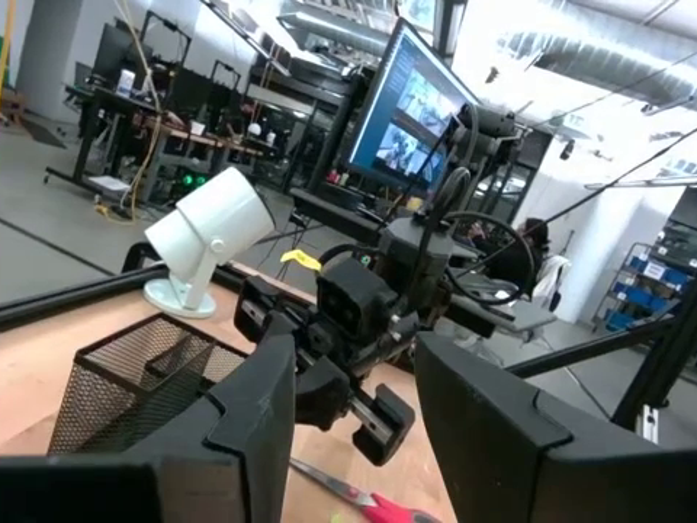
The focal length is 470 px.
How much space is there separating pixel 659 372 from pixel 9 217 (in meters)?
3.192

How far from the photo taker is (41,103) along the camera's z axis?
15.141ft

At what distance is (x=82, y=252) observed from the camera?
2.596 meters

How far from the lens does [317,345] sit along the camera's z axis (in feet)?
1.192

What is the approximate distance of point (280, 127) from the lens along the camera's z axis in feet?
14.837

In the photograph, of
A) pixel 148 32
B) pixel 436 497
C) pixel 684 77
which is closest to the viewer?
pixel 436 497

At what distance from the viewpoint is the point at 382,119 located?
1348mm

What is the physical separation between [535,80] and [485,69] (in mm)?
495

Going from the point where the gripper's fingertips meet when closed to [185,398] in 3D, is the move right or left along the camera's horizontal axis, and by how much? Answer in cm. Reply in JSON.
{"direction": "left", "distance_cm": 12.1}

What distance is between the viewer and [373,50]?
4567 mm

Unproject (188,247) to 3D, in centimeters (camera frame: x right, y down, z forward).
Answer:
(-20.2, -1.7, 57.4)

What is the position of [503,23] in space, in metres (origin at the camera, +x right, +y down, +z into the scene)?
(1.201, -1.862, 3.794)

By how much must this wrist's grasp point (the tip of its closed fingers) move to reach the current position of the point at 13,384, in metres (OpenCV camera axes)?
(-0.266, 0.077, 0.237)

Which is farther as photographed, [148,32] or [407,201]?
[148,32]

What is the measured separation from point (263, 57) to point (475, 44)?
6.498 ft

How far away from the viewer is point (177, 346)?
36.1 cm

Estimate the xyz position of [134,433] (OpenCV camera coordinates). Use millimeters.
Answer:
(-137, 110, 286)

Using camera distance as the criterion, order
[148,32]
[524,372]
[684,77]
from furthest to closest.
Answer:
[148,32]
[684,77]
[524,372]

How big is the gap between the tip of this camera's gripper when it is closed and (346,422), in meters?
0.435

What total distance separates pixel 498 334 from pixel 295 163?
11.525ft

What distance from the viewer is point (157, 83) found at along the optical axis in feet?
11.796

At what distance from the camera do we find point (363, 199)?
1.464m

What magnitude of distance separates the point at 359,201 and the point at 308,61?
3.618m

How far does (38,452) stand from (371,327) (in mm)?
249

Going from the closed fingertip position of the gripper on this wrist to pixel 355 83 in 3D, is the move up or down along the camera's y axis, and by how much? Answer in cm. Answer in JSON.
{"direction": "up", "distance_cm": 53.2}

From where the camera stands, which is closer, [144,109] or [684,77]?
[144,109]

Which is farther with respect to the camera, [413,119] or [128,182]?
[128,182]
